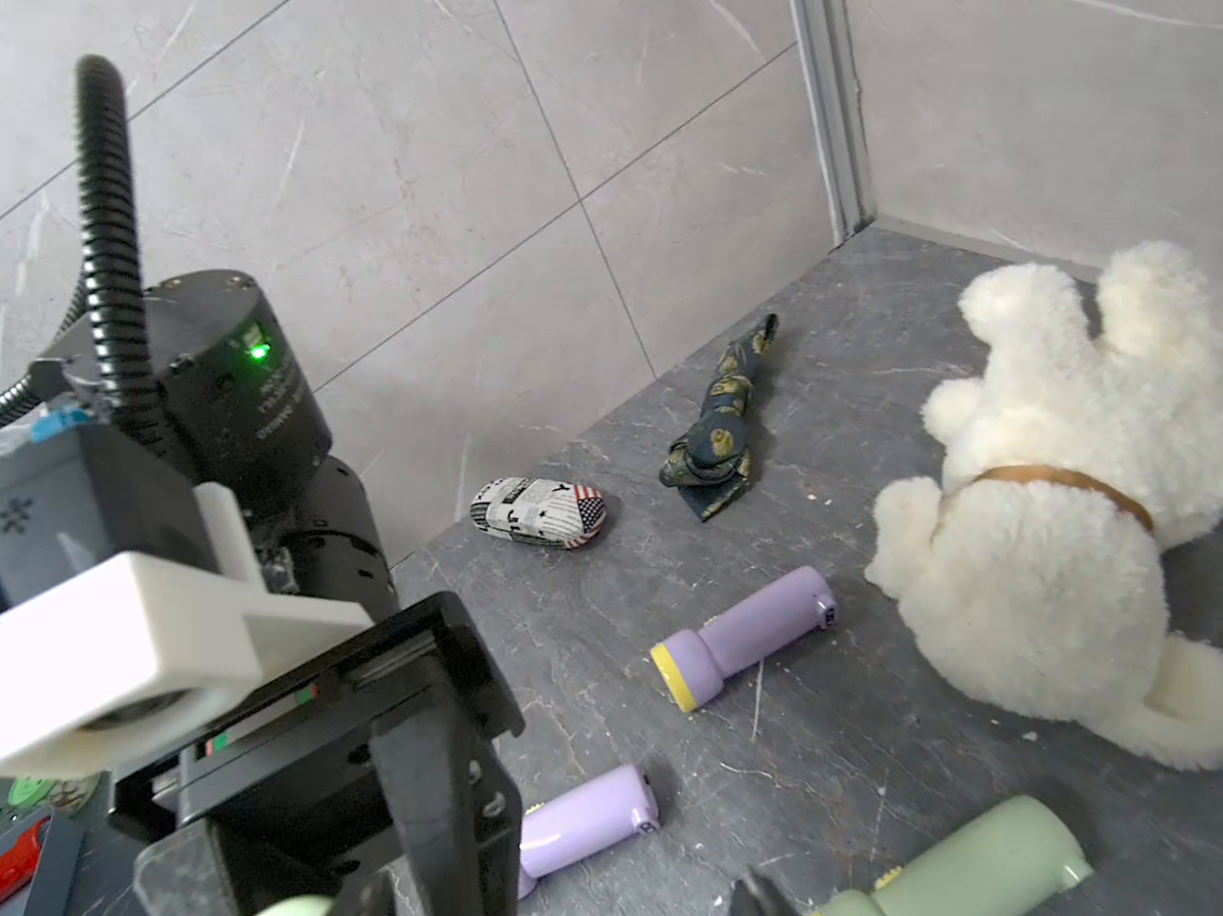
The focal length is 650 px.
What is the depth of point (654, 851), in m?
0.39
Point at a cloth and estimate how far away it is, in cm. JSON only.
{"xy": [707, 469], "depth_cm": 54.6}
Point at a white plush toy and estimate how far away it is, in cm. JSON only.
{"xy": [1105, 441], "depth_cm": 31.6}
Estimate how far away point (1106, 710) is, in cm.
29.6
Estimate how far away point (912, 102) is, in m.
0.61
